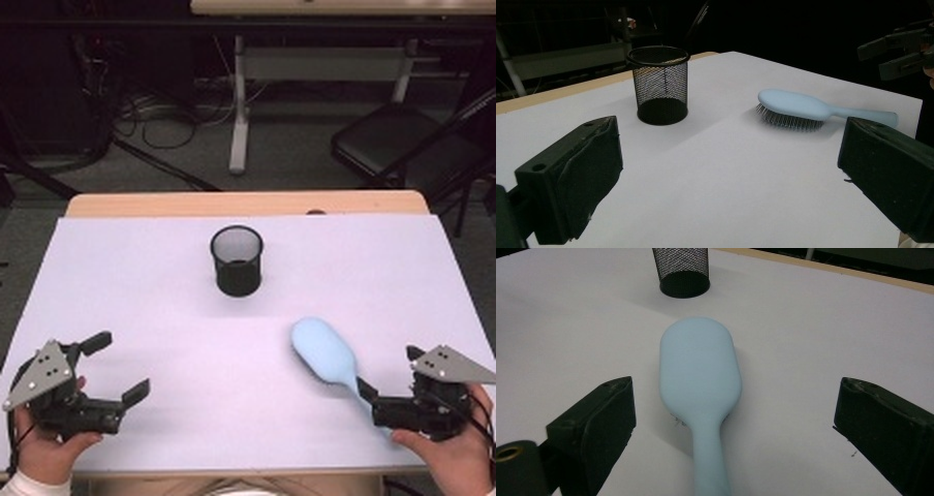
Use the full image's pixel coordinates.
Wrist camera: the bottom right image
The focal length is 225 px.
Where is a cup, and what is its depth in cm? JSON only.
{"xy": [683, 269], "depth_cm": 31.4}
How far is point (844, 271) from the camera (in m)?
0.46
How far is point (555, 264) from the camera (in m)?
0.43
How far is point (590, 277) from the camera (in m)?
0.39
